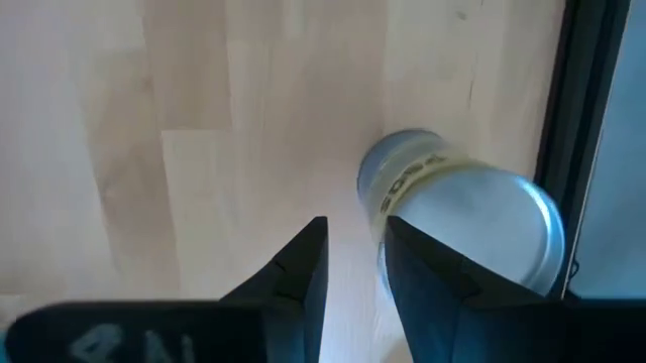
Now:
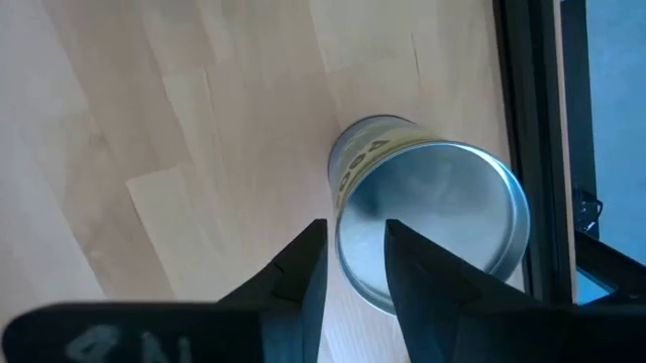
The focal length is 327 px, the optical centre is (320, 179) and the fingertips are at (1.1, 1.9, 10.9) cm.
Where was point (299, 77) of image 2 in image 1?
[356, 74]
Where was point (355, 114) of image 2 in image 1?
[399, 123]
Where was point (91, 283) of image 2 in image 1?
[98, 227]
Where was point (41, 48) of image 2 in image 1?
out of view
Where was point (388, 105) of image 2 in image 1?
[430, 121]
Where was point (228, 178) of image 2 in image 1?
[260, 154]
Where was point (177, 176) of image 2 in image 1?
[212, 139]
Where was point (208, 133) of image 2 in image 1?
[254, 105]
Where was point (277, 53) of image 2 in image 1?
[342, 47]
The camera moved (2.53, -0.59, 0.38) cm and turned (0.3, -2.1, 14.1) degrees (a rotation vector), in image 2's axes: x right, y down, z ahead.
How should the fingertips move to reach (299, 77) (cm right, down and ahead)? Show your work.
Same point in image 1: (356, 74)
Lens distortion: small
With the camera's turn undone = (356, 74) rotated by (-0.3, 2.1, -14.1) degrees = (341, 68)
Disparity in x = 341 - 299 = 42 px
Pixels from centre = 341 - 320 = 21 px
Depth = (focal length × move right - pixels from centre × move ahead) / disparity = (327 × 2.53 - 21 × 0.38) / 42 = (827.31 - 7.98) / 42 = 819.33 / 42 = 19.5 cm
Right of the camera = (x - centre x) × depth / focal length = (299 - 320) × 19.5 / 327 = -1.3 cm
Down from the camera = (y - centre y) × depth / focal length = (77 - 179) × 19.5 / 327 = -6.1 cm
From the fingertips = (right, down, depth) - fingertips = (-1.3, -6.1, 19.5) - (1.1, 1.9, 10.9) = (-2.4, -8.0, 8.6) cm
Would the fingertips close on that exact spot? no
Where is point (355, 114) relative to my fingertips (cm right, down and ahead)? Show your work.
Same point in image 1: (399, 123)
Lens distortion: small
With the camera's turn undone = (399, 123) rotated by (-0.3, 2.1, -14.1) degrees = (396, 105)
Disparity in x = 396 - 355 = 41 px
Pixels from centre = 396 - 320 = 76 px
Depth = (focal length × move right - pixels from centre × move ahead) / disparity = (327 × 2.53 - 76 × 0.38) / 41 = (827.31 - 28.88) / 41 = 798.43 / 41 = 19.5 cm
Right of the camera = (x - centre x) × depth / focal length = (355 - 320) × 19.5 / 327 = 2.1 cm
Down from the camera = (y - centre y) × depth / focal length = (114 - 179) × 19.5 / 327 = -3.9 cm
From the fingertips = (right, down, depth) - fingertips = (2.1, -3.9, 19.5) - (1.1, 1.9, 10.9) = (1.0, -5.8, 8.6) cm
Would the fingertips close on that exact spot? no
